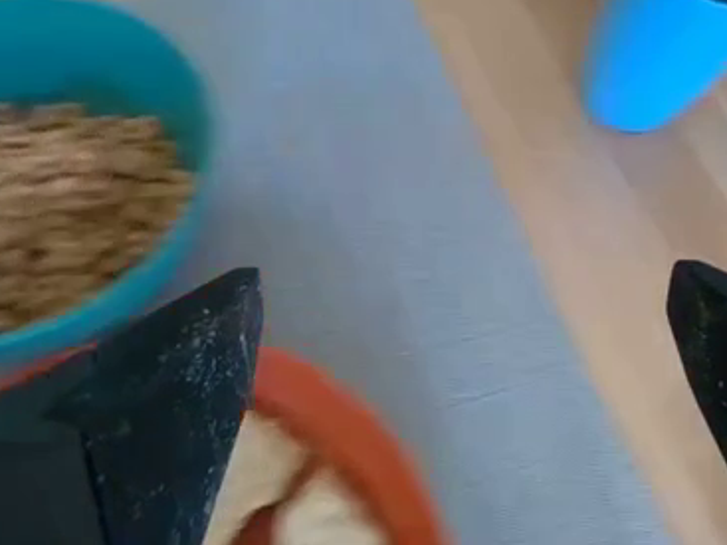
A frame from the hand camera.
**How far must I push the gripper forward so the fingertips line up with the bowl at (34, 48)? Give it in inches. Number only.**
7.4

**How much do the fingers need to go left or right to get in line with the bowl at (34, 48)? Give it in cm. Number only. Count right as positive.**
-16.9

